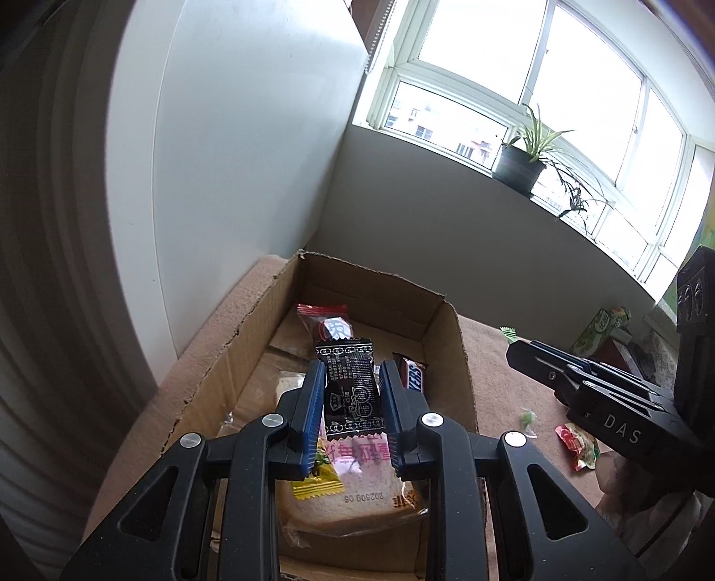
What's the z-distance of the spot at pixel 470,401 from the camera, in mm? Roughly is fine. Don't use digits. Answer: one hundred seventy-four millimetres
Find which of the spot at pixel 436,218 and the spot at pixel 119,255 lies farther from the camera. Answer: the spot at pixel 436,218
Is distance camera to the spot at pixel 319,528 smaller than 75 millimetres? Answer yes or no. Answer: no
nearer the camera? the spot at pixel 325,363 or the spot at pixel 130,403 Answer: the spot at pixel 325,363
